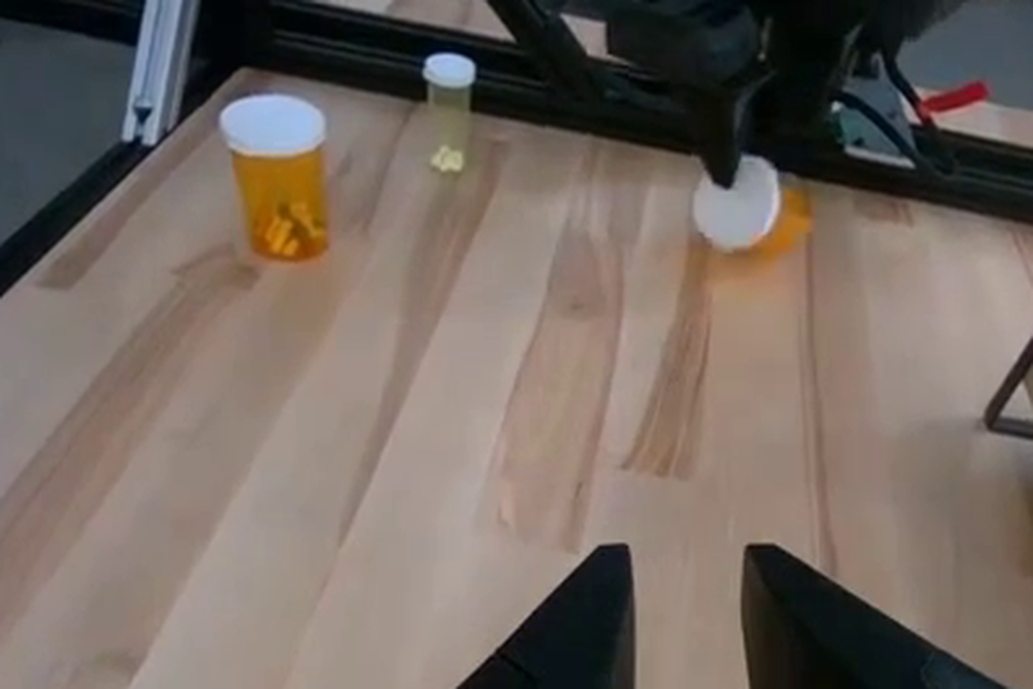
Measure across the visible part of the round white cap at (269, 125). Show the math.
Physical span: about 4.5 cm
Opposite edges: (220, 125), (324, 125)
Apparent span = 324 - 220 = 104 px
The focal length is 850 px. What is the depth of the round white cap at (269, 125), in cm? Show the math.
Depth = focal length * physical span / apparent span = 850 * 4.5 / 104 = 36.8 cm
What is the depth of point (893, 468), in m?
0.386
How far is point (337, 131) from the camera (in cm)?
51.1
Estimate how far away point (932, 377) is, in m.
0.436
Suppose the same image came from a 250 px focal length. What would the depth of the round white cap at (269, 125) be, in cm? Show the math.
Depth = focal length * physical span / apparent span = 250 * 4.5 / 104 = 10.8 cm
